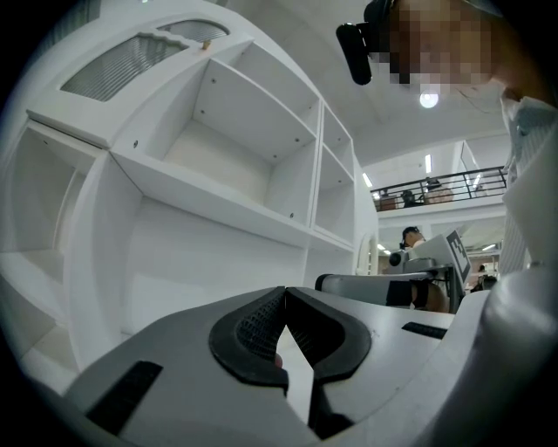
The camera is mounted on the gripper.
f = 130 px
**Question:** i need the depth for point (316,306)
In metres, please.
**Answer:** I'd estimate 0.072m.

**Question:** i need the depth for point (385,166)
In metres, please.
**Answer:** I'd estimate 3.472m.

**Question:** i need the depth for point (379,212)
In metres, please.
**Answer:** I'd estimate 3.093m.

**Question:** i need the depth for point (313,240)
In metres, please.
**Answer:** I'd estimate 0.380m.

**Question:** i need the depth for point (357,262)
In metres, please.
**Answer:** I'd estimate 1.116m.

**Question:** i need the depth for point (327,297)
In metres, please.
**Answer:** I'd estimate 0.086m.

